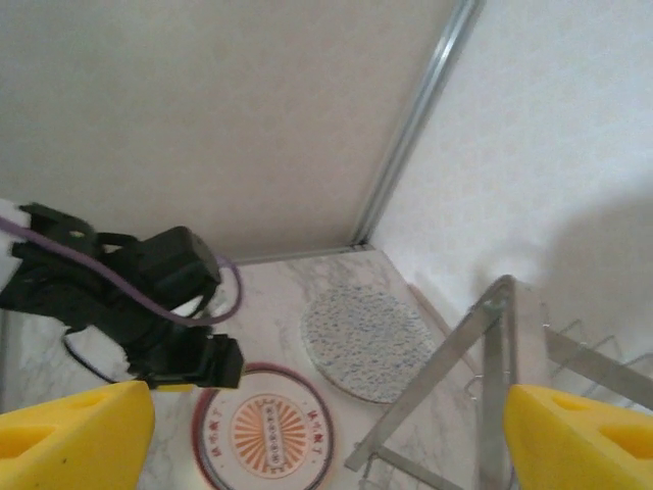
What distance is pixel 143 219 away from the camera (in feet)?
2.302

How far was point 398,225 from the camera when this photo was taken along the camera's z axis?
91.5 centimetres

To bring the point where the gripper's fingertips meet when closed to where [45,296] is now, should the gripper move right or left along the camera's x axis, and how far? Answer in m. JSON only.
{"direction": "left", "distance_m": 0.208}

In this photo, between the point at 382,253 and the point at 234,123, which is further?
the point at 382,253

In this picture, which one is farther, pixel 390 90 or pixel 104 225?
pixel 390 90

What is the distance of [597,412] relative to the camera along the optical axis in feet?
0.242

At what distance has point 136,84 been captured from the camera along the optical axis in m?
0.542

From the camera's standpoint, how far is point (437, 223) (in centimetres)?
80.9

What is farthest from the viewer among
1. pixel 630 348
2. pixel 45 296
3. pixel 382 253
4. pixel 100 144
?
pixel 382 253

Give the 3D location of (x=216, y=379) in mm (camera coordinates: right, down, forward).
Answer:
(-118, 141, 432)

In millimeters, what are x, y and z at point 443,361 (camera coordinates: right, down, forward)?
(113, 109, 386)

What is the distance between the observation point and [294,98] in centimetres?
67.4

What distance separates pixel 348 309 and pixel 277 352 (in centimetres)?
16.7

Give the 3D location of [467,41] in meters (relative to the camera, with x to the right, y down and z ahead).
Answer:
(0.252, -0.368, 0.708)

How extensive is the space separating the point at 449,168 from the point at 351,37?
0.300 m

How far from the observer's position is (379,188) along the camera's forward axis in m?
0.920

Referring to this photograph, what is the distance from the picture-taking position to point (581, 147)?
0.557 metres

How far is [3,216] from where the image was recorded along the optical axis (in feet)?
0.928

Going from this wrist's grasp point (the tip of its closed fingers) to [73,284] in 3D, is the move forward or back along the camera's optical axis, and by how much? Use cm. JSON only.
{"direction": "forward", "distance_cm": 20.7}

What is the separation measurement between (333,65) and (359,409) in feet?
1.839

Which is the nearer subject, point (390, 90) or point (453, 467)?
point (453, 467)

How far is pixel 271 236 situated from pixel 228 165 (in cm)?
22.6

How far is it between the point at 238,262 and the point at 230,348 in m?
0.381

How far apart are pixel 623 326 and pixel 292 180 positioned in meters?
0.591

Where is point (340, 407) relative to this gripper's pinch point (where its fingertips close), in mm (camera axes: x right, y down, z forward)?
(21, 212, 531)

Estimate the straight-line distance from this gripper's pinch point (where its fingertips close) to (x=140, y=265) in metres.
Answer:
0.298

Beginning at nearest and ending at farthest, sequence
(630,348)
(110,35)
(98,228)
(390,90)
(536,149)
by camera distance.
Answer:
(110,35), (630,348), (536,149), (98,228), (390,90)
